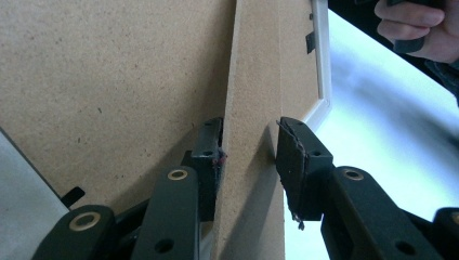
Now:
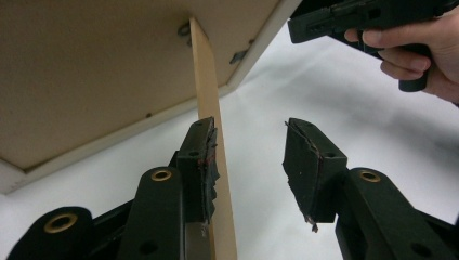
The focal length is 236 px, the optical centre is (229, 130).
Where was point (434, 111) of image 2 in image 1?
[408, 87]
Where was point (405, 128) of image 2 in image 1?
[389, 101]
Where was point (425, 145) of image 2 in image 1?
[405, 117]
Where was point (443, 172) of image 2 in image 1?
[419, 142]
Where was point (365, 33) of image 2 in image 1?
out of view
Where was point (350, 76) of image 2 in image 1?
[341, 45]
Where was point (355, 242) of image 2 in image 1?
on the gripper
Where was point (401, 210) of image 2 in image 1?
on the gripper
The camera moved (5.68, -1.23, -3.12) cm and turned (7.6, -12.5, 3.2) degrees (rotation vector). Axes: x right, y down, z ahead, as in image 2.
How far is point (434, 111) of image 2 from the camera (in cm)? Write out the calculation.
In image 1: (408, 87)
Lens distortion: small
Without the rotation = (408, 87) rotated by (-7.6, 12.5, -3.2) degrees = (499, 99)
Parallax in x = 499 - 434 = 65 px
Pixels from centre = 499 - 229 = 270 px
Depth = (focal length · move right - pixels from centre · move ahead) / parallax = (236 · 5.68 - 270 · (-3.12)) / 65 = (1340.48 - (-842.4)) / 65 = 2182.88 / 65 = 33.6 cm
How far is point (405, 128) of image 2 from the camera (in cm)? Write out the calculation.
In image 1: (389, 101)
Lens distortion: small
Without the rotation = (389, 101) rotated by (-7.6, 12.5, -3.2) degrees = (475, 118)
Parallax in x = 475 - 405 = 70 px
Pixels from centre = 475 - 229 = 246 px
Depth = (focal length · move right - pixels from centre · move ahead) / parallax = (236 · 5.68 - 246 · (-3.12)) / 70 = (1340.48 - (-767.52)) / 70 = 2108 / 70 = 30.1 cm
